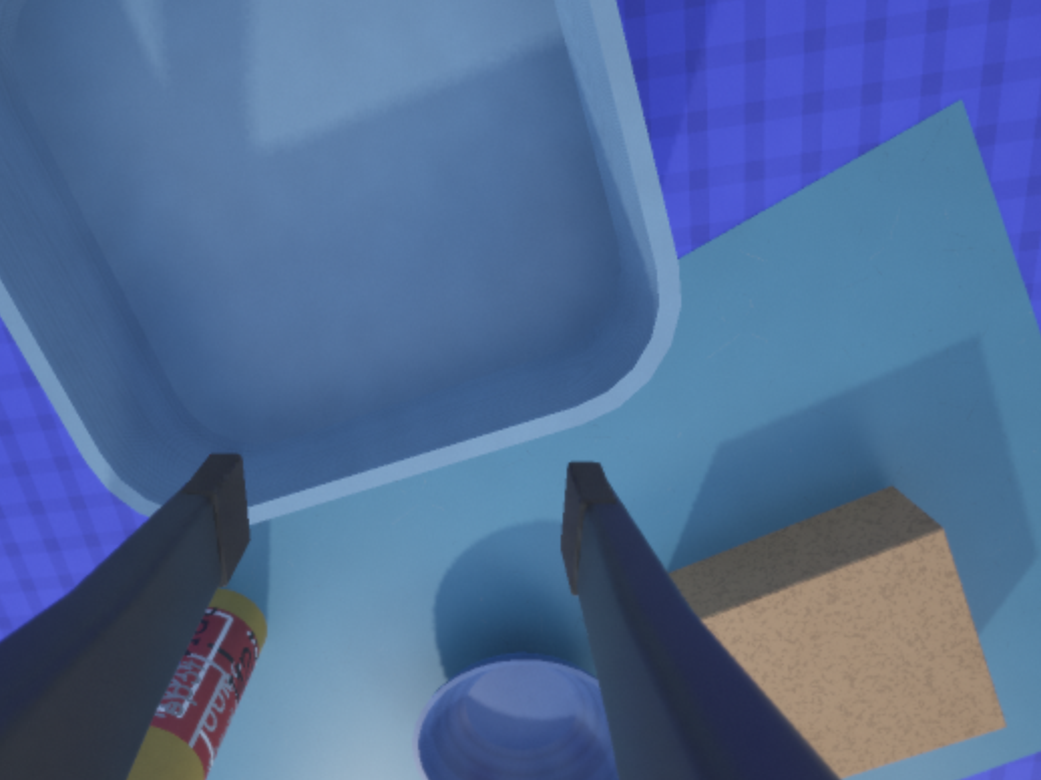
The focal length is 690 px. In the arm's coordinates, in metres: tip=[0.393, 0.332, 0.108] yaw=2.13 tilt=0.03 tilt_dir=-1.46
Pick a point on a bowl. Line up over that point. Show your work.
Bowl: pixel (517, 744)
Where the gripper would land: (444, 317)
Gap right in the picture ≈ 0.044 m
Gap up in the picture ≈ -0.234 m
Picture right, in the arm's axes = (cos(yaw), sin(yaw)) = (cos(2.13), sin(2.13)) = (-0.531, 0.848)
Picture up, in the arm's axes = (-sin(yaw), cos(yaw)) = (-0.848, -0.531)
Move = gap right × picture right + gap up × picture up = 0.044 × (-0.531, 0.848) + (-0.234) × (-0.848, -0.531) = (0.175, 0.162) m
New position = tip + move = (0.393, 0.332) + (0.175, 0.162) = (0.568, 0.494) m
Length of the move = √(0.175² + 0.162²) = 0.238 m
Lined up before the move (within 0.02 m)? 0.238 ≥ 0.02, so no
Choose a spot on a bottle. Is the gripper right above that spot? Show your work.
Bottle: pixel (181, 740)
Where the gripper would land: (444, 317)
Gap right in the picture ≈ -0.095 m
Gap up in the picture ≈ -0.152 m
Picture right, in the arm's axes = (cos(yaw), sin(yaw)) = (cos(2.13), sin(2.13)) = (-0.531, 0.848)
Picture up, in the arm's axes = (-sin(yaw), cos(yaw)) = (-0.848, -0.531)
Move = gap right × picture right + gap up × picture up = -0.095 × (-0.531, 0.848) + (-0.152) × (-0.848, -0.531) = (0.179, 0.000) m
New position = tip + move = (0.393, 0.332) + (0.179, 0.000) = (0.572, 0.332) m
Length of the move = √(0.179² + 0.000²) = 0.179 m
Lined up (within 0.02 m)? 0.179 ≥ 0.02, so no
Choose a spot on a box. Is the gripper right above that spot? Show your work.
Box: pixel (853, 632)
Where the gripper would land: (444, 317)
Gap right in the picture ≈ 0.181 m
Gap up in the picture ≈ -0.125 m
Picture right, in the arm's axes = (cos(yaw), sin(yaw)) = (cos(2.13), sin(2.13)) = (-0.531, 0.848)
Picture up, in the arm's axes = (-sin(yaw), cos(yaw)) = (-0.848, -0.531)
Move = gap right × picture right + gap up × picture up = 0.181 × (-0.531, 0.848) + (-0.125) × (-0.848, -0.531) = (0.010, 0.220) m
New position = tip + move = (0.393, 0.332) + (0.010, 0.220) = (0.403, 0.552) m
Length of the move = √(0.010² + 0.220²) = 0.220 m
Lined up (within 0.02 m)? 0.220 ≥ 0.02, so no
